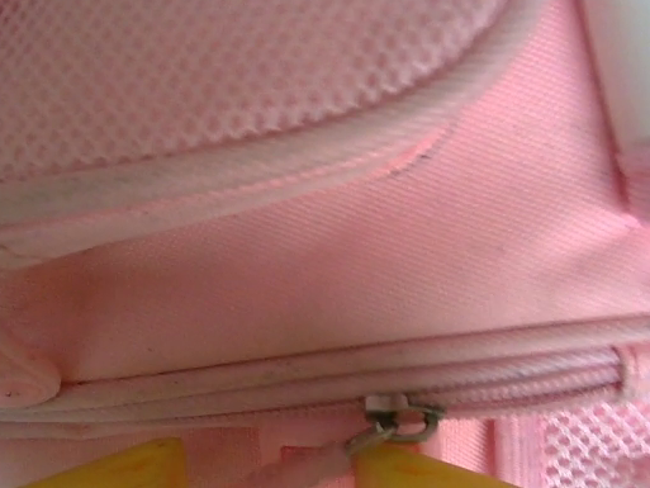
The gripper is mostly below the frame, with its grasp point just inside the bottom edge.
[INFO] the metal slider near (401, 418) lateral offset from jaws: right 2.2 centimetres
